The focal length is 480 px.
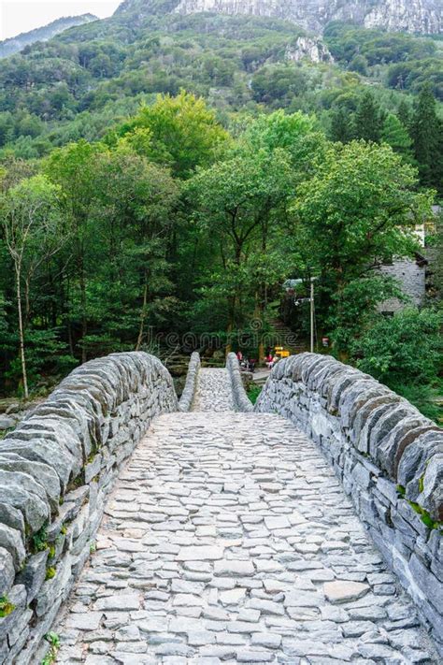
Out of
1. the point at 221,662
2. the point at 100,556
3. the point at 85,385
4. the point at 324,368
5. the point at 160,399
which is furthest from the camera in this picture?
the point at 160,399

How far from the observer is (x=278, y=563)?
318cm

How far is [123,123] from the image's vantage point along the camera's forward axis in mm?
34469

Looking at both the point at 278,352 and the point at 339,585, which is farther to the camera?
the point at 278,352

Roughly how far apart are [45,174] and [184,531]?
82.5 feet

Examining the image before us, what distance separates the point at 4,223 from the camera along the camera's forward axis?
67.1 feet

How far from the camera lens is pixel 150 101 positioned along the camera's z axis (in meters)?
73.1

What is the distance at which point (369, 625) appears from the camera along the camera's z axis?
8.30ft

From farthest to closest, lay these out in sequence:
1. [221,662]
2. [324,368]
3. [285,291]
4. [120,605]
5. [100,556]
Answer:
[285,291] → [324,368] → [100,556] → [120,605] → [221,662]

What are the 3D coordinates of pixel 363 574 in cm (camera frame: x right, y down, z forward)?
(90, 155, 304)

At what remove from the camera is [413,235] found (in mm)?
21828

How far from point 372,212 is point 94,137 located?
45936mm

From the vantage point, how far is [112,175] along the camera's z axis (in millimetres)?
23078

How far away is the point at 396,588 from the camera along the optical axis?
9.39 ft

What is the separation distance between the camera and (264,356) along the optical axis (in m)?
26.1

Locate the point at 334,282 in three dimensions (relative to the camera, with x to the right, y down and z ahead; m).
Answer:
(5.52, -2.43, 23.36)

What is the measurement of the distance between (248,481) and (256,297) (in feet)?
73.5

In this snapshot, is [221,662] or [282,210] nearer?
[221,662]

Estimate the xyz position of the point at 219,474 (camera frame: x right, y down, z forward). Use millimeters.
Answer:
(-24, 1461, 4898)

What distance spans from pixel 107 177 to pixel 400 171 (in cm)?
1351

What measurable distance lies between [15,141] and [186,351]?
5144cm

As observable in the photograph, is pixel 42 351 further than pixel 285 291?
No

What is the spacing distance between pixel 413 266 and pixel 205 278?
44.9ft
